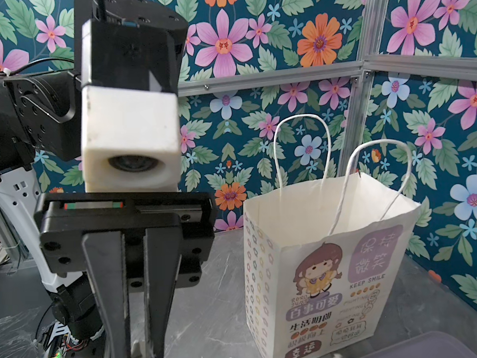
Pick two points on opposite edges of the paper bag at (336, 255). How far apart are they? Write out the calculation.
True size ≈ 29.2 cm
Edge pixels: (306, 181), (369, 336)
Size in the image = √((369 - 306)² + (336 - 181)²) = 167 px
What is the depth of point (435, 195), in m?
0.60
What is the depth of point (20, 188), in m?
0.41
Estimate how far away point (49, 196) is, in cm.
14.8
